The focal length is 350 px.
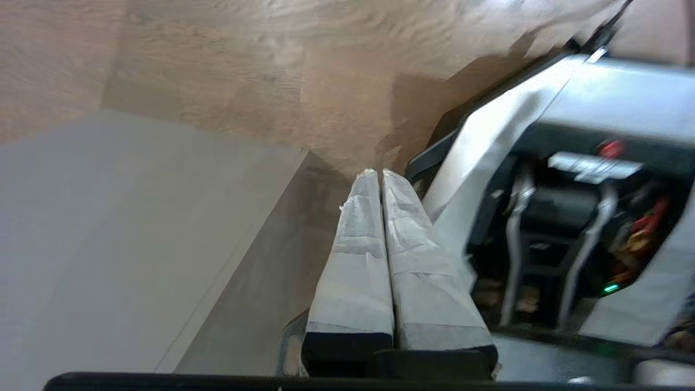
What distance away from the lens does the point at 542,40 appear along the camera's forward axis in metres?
0.712

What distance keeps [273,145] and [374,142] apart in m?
0.263

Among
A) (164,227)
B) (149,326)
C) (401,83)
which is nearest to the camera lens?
(149,326)

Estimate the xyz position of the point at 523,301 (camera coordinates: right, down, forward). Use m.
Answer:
(0.359, 0.204, 0.720)

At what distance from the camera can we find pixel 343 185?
941 mm

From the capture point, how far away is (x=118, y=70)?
88.5cm

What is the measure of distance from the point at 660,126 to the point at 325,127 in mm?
636

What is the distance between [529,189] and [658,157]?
0.188 m

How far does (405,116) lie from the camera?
0.832 meters

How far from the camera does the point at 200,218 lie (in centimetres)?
62.0

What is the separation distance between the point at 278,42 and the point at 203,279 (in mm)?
553

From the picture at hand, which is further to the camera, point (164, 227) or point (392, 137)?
point (392, 137)

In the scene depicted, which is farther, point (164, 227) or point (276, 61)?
point (276, 61)

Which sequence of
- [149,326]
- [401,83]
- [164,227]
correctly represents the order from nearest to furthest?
[149,326], [164,227], [401,83]

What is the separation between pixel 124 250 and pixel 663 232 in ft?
2.893

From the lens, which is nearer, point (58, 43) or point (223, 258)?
point (223, 258)

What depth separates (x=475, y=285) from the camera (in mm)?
737

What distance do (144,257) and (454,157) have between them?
1.706 ft

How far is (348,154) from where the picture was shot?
0.902 metres

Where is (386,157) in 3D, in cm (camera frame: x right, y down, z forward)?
(9.5, -11.2, 89.0)

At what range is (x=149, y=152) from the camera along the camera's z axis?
79.3 cm

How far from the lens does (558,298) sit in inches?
27.33

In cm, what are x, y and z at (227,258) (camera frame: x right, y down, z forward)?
(-18.8, 8.8, 54.5)
